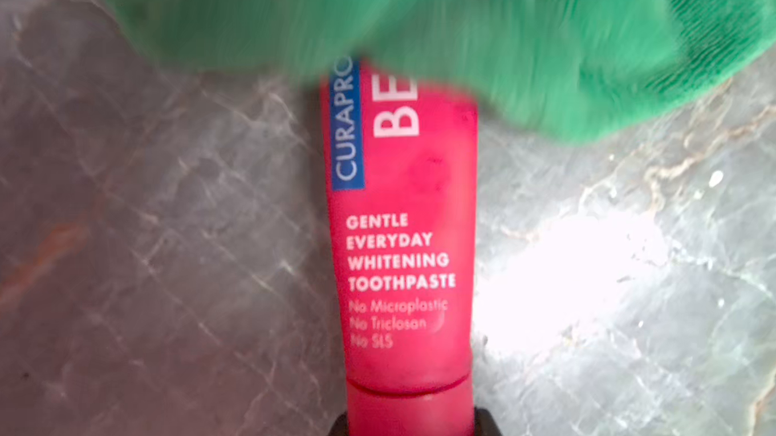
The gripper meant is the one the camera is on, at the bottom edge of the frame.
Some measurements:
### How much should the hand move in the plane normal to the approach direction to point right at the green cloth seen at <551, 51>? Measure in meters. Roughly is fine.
0.03 m right, 0.08 m up.

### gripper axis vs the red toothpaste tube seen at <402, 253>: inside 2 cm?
No.

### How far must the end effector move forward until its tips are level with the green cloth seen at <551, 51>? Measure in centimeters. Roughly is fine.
3 cm.

